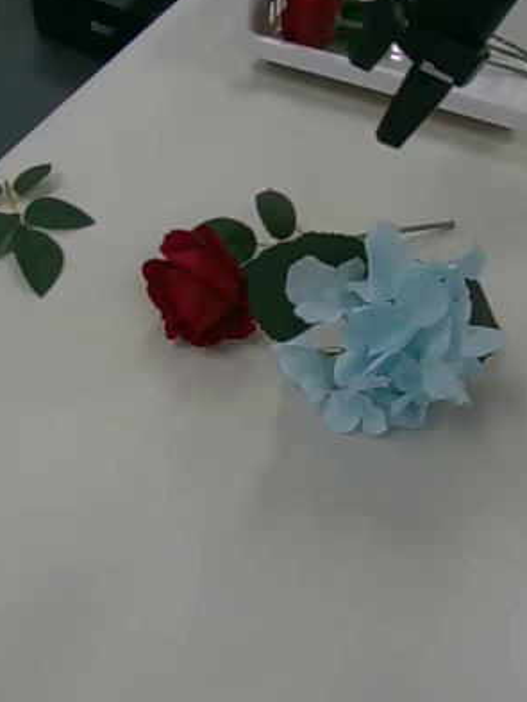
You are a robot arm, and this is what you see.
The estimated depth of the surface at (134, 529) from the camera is 42.9 cm.
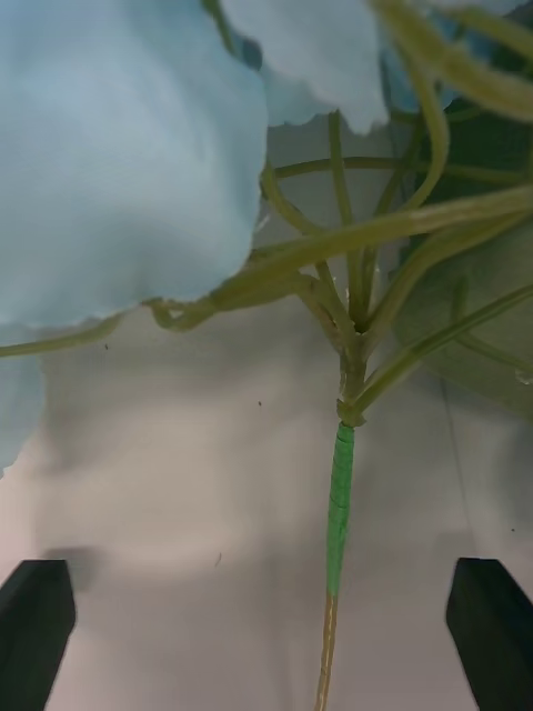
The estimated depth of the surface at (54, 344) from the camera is 9.1 cm.
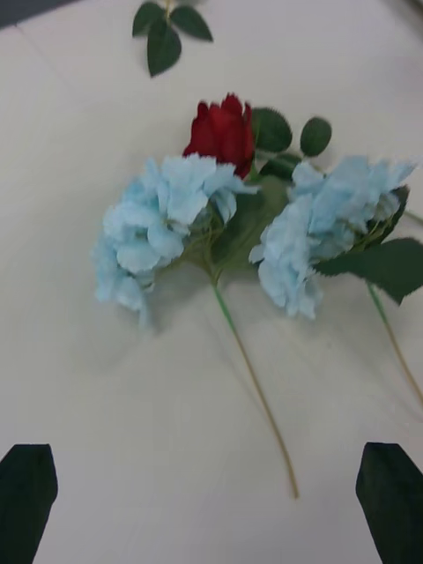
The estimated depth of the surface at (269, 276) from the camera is 30.7 cm.
